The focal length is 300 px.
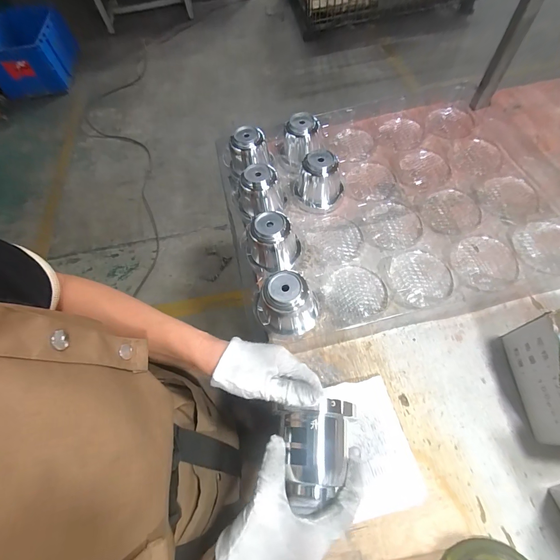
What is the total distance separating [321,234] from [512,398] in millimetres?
354

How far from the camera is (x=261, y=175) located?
49.2cm

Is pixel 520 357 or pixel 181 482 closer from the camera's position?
pixel 181 482

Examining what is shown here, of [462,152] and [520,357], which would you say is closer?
[520,357]

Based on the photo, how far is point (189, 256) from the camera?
1.377 metres

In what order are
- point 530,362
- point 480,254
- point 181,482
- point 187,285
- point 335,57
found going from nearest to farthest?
1. point 181,482
2. point 530,362
3. point 480,254
4. point 187,285
5. point 335,57

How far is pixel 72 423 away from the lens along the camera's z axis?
19.3 cm

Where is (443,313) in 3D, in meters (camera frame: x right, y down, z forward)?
(0.243, 0.049, 0.438)

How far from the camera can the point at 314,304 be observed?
44.5cm

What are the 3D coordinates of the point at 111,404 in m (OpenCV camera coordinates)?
(-0.126, 0.093, 0.222)

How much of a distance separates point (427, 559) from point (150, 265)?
1.381 m

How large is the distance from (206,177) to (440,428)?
67.42 inches

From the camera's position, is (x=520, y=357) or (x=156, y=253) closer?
(x=520, y=357)

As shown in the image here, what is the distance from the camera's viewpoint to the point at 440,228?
503 mm

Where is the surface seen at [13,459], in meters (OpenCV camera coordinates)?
(-0.147, 0.099, 0.163)

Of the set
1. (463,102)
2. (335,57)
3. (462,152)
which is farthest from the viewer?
(335,57)

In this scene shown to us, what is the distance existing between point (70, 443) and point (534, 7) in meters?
0.864

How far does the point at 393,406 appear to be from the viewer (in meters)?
0.389

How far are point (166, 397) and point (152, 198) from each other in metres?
1.664

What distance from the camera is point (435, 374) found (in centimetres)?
40.0

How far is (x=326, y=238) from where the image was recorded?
0.517 meters

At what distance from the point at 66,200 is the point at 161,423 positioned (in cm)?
206.4

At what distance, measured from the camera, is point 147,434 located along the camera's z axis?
23.6 centimetres
